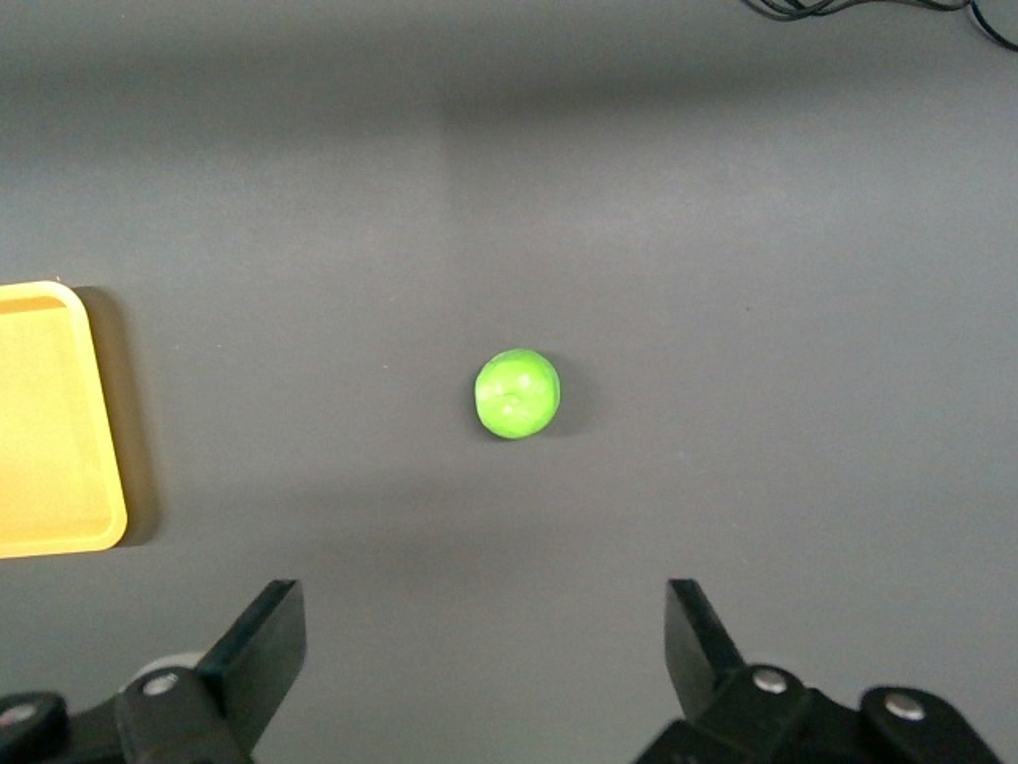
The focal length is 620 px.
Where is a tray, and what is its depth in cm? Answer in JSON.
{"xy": [50, 420], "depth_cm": 61.3}
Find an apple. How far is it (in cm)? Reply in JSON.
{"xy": [517, 393], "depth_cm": 51.2}
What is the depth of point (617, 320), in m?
0.567
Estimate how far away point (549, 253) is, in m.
0.563
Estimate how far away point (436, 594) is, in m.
0.619
